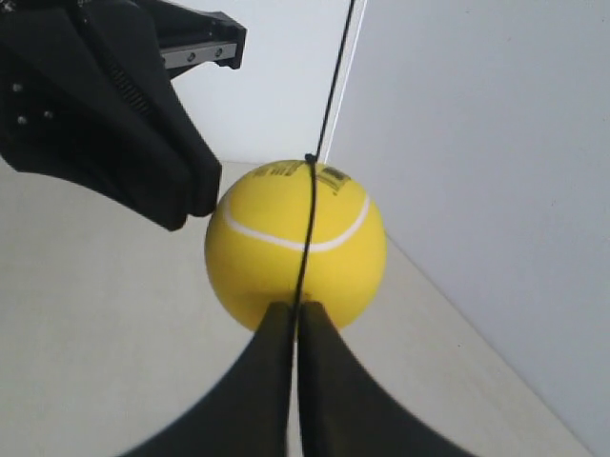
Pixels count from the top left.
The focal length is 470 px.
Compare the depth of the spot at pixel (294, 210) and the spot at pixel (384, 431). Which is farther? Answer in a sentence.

That's the spot at pixel (294, 210).

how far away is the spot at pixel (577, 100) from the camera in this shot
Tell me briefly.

43.5 cm, roughly.

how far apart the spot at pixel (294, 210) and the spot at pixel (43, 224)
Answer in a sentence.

The distance is about 52.1 cm.

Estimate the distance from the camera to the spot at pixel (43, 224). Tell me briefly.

Roughly 54.7 cm from the viewpoint.

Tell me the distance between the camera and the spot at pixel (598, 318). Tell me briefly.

Close to 40.9 cm.

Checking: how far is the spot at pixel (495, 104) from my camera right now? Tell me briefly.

Roughly 52.5 cm from the viewpoint.

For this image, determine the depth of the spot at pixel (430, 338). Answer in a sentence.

That's 49.9 cm.

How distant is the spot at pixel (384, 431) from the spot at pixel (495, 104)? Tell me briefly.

About 52.3 cm, straight-line.

